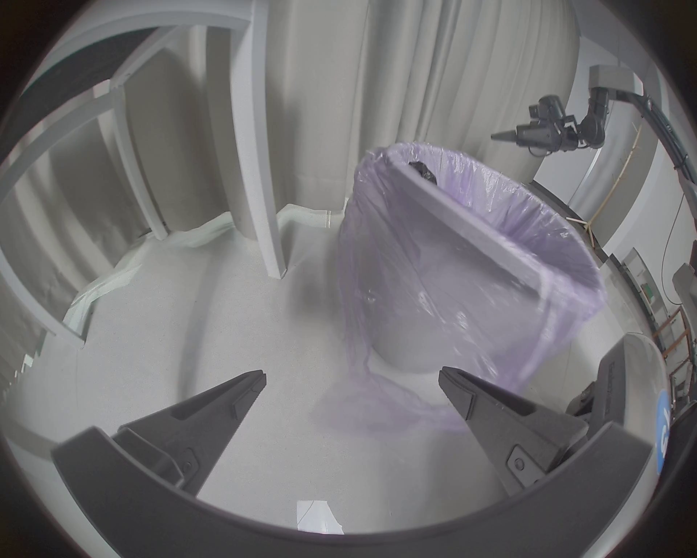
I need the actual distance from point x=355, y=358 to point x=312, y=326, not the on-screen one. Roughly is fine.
0.08 metres

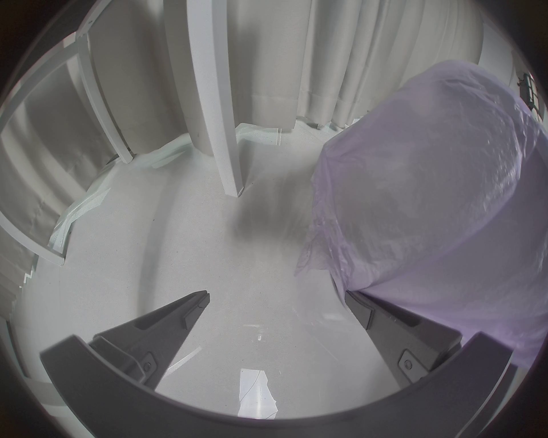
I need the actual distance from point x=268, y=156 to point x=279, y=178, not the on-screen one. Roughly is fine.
0.08 metres

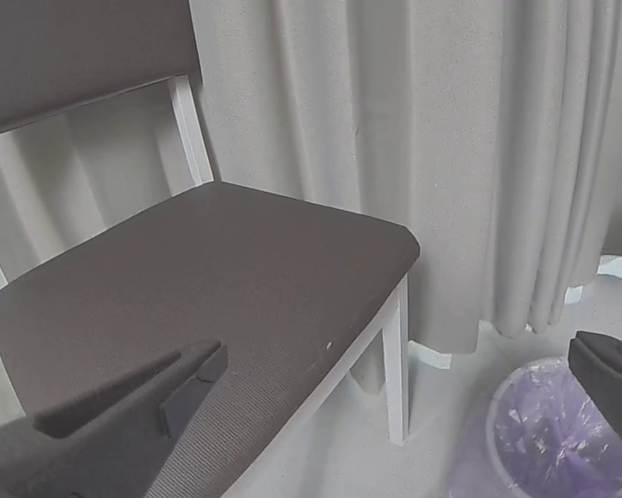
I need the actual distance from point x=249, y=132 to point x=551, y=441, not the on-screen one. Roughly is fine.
0.61 metres

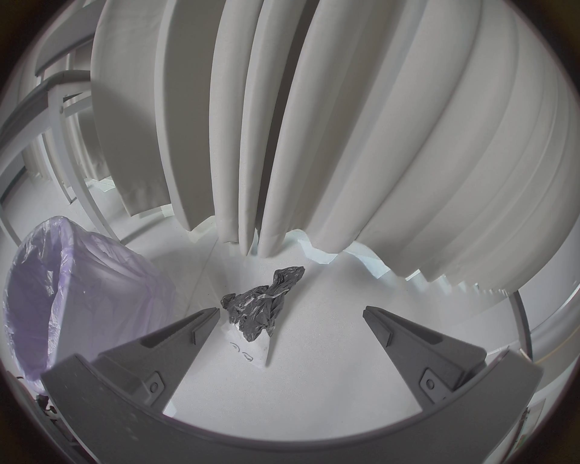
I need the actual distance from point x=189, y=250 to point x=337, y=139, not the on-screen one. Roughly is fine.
0.42 metres

